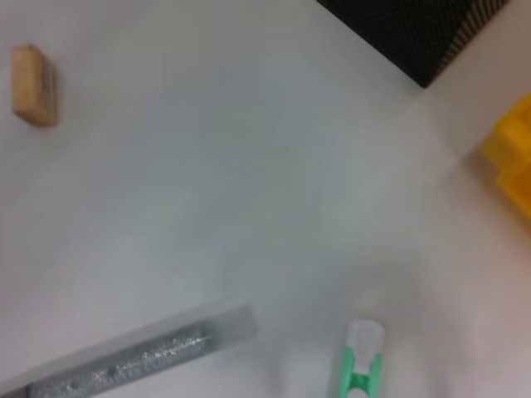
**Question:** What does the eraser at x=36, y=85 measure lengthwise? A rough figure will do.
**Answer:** 4 centimetres

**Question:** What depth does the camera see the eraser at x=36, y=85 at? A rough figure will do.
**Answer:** 23 centimetres

